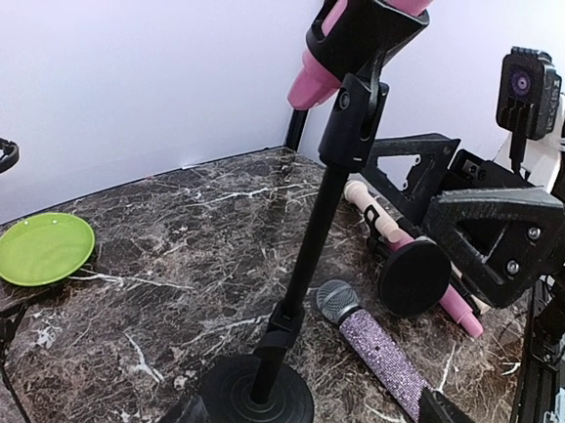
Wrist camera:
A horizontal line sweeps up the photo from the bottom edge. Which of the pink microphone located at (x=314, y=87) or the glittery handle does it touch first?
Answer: the glittery handle
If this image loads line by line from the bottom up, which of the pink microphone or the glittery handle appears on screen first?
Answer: the glittery handle
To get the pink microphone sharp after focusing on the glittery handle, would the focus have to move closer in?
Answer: yes
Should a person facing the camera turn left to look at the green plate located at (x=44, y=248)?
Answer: no
